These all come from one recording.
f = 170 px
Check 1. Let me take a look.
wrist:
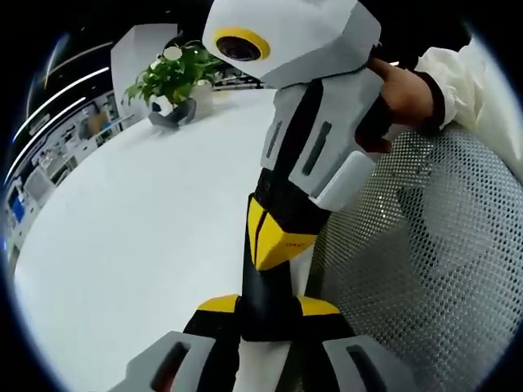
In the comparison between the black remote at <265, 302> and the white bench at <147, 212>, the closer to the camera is the black remote.
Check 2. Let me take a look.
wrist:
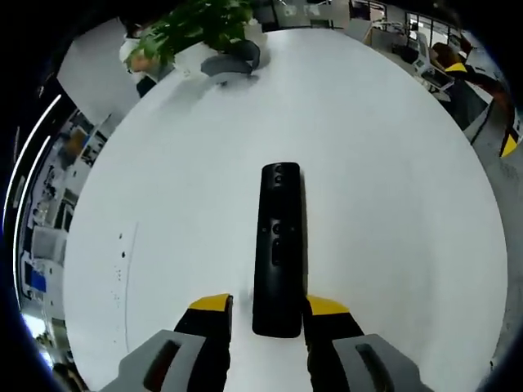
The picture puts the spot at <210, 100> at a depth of 28.5 cm.
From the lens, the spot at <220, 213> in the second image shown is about 16.9 cm away.
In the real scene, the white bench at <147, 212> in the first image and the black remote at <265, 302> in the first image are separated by 19.7 cm, point to point.
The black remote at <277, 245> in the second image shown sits 11.9 cm from the camera.
